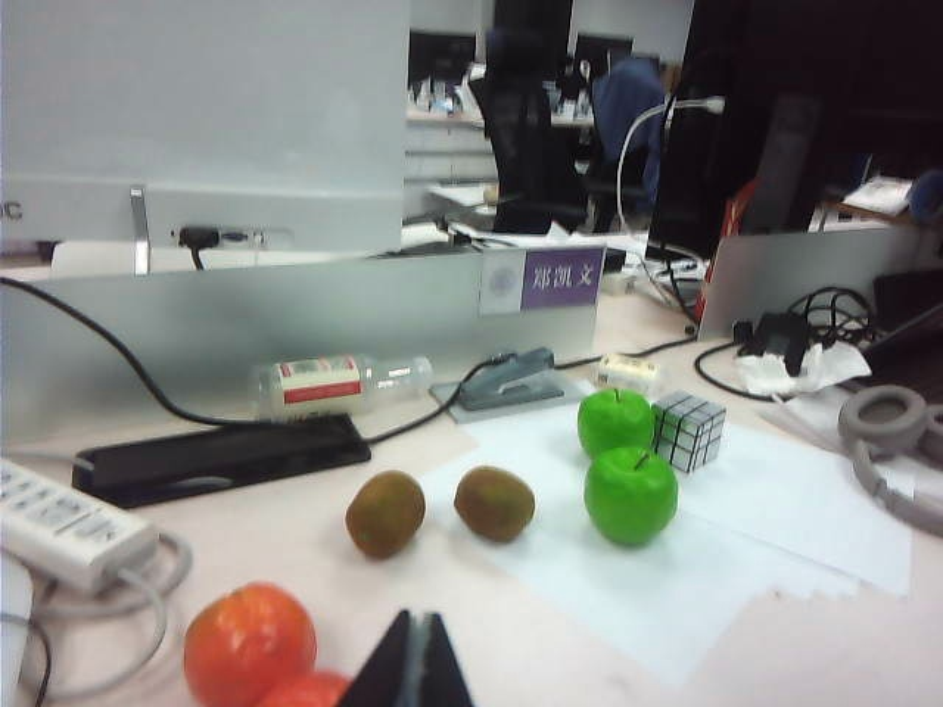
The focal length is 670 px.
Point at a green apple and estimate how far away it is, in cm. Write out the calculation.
Position in the image: (629, 492)
Edge pixels: (630, 448), (630, 544)
Span in the image = 544 - 448 = 96 px
Real span: about 8.2 cm
Depth = focal length * real span / span in the image = 670 * 8.2 / 96 = 57.2 cm
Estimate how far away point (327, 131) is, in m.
0.814
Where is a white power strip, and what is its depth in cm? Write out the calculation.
Position in the image: (67, 533)
Edge pixels: (48, 573), (83, 493)
Span in the image = sqrt((83 - 48)^2 + (573 - 493)^2) = 87 px
Real span: about 6.7 cm
Depth = focal length * real span / span in the image = 670 * 6.7 / 87 = 51.6 cm
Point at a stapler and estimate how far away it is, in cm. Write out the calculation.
Position in the image: (522, 379)
Edge pixels: (505, 363), (512, 403)
Span in the image = sqrt((512 - 505)^2 + (403 - 363)^2) = 41 px
Real span: about 5.0 cm
Depth = focal length * real span / span in the image = 670 * 5.0 / 41 = 81.7 cm
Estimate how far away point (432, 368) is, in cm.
84.4
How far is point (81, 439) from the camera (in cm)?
68.1
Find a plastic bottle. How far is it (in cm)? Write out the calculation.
Position in the image: (329, 383)
Edge pixels: (256, 395), (431, 372)
Span in the image = sqrt((431 - 256)^2 + (395 - 372)^2) = 177 px
Real span: about 20.0 cm
Depth = focal length * real span / span in the image = 670 * 20.0 / 177 = 75.7 cm
